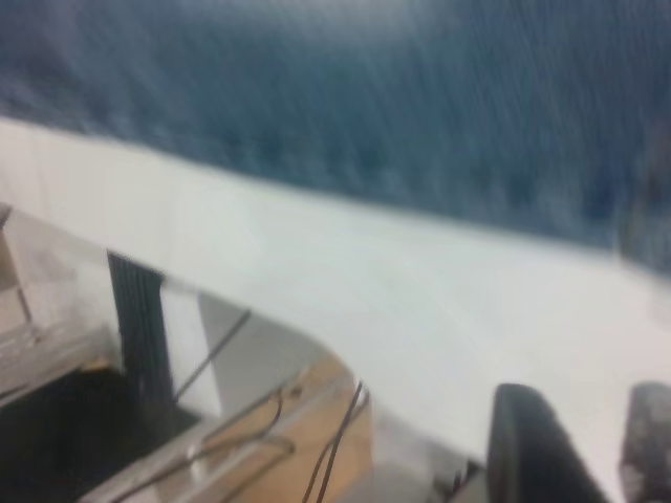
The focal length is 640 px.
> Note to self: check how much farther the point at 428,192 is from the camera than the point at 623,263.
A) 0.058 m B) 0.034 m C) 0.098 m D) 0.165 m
B
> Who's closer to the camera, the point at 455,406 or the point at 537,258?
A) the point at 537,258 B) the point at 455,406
A
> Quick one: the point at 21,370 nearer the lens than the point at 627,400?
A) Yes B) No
B
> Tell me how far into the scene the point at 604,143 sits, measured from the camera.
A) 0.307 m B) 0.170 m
B
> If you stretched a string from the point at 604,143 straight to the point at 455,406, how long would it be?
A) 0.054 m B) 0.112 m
B
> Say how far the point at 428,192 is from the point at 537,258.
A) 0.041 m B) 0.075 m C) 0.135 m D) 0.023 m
A
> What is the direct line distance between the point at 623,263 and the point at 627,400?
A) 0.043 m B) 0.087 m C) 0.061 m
A
